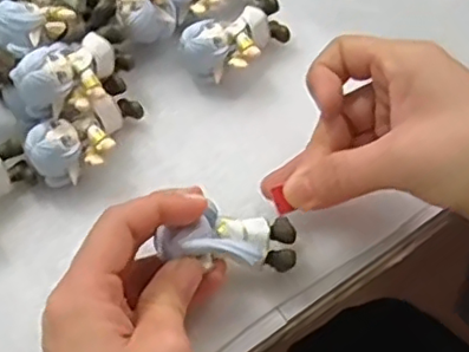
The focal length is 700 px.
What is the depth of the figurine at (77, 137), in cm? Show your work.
Endpoints: (37, 176), (136, 100)
True size ≈ 6.2 cm
Apparent size = √((136 - 37)² + (176 - 100)²) = 125 px
Depth = focal length · true size / apparent size = 700 · 6.2 / 125 = 34.7 cm
